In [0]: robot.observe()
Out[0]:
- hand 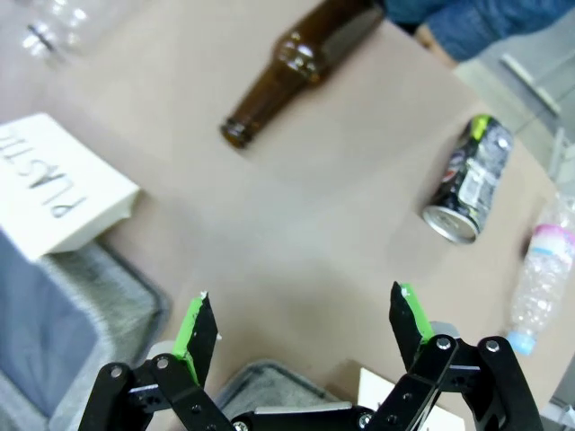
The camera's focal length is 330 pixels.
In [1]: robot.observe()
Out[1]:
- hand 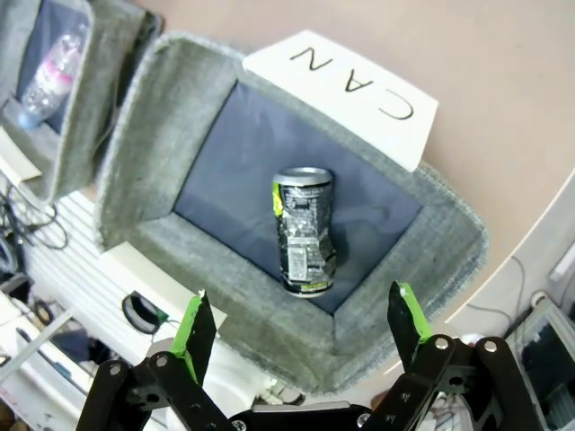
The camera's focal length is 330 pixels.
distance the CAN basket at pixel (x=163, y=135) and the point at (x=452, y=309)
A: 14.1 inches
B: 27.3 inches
A
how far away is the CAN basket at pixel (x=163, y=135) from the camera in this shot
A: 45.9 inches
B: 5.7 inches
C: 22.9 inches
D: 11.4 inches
D
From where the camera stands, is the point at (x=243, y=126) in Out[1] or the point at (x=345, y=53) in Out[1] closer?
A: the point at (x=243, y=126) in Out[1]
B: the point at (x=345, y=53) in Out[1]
B
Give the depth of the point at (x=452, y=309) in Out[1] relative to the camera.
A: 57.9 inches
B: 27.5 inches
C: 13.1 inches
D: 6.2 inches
C
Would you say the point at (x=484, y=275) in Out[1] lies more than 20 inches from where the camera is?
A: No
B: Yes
A
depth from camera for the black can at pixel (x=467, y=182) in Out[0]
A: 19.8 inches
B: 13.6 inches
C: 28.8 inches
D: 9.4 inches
D
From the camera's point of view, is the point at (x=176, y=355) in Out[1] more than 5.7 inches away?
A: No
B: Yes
A
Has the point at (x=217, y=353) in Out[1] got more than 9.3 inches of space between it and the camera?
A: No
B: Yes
B
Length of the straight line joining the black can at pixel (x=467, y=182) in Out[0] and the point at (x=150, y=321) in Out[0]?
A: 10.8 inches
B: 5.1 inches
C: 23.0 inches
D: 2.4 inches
A
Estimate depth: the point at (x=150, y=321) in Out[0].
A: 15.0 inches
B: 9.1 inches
B
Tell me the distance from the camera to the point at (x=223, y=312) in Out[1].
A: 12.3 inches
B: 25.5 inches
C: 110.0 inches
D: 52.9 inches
A
